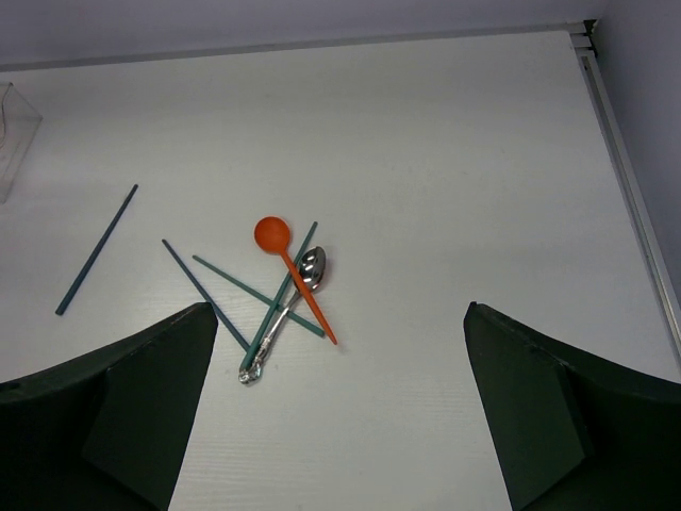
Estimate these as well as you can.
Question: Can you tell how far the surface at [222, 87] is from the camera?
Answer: 24.2 inches

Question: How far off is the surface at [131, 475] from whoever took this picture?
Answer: 3.6 inches

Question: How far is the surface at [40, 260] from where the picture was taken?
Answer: 20.5 inches

